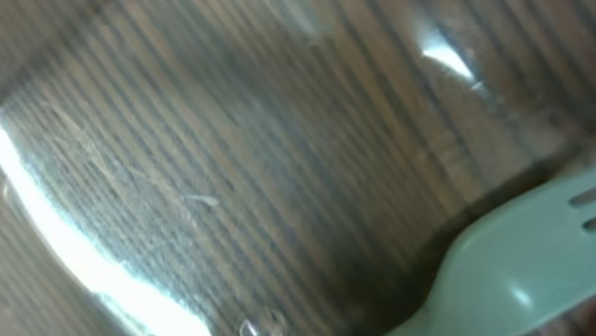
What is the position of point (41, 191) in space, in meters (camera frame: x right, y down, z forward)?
(-0.063, 0.006, 0.120)

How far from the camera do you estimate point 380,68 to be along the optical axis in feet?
0.35

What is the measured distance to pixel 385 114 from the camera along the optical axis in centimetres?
10.8

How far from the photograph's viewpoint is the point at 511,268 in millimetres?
104

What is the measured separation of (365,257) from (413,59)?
42 millimetres

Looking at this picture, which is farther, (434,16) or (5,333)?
(5,333)

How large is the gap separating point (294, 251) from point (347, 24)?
4.9cm

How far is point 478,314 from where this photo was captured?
0.344 ft

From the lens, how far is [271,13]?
0.352 feet

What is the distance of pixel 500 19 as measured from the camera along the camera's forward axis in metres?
0.10

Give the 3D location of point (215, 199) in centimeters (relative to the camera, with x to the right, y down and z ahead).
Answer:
(-1.9, 0.7, 11.5)

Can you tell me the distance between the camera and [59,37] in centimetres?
11.3

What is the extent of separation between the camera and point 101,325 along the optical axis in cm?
12.4

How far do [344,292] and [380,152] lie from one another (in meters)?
0.03

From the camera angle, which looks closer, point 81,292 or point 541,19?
point 541,19

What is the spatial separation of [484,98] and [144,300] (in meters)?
0.09

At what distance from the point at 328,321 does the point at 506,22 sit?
71 mm

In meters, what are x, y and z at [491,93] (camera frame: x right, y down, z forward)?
(0.037, -0.014, 0.106)

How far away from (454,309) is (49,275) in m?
0.10

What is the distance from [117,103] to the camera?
4.48 inches
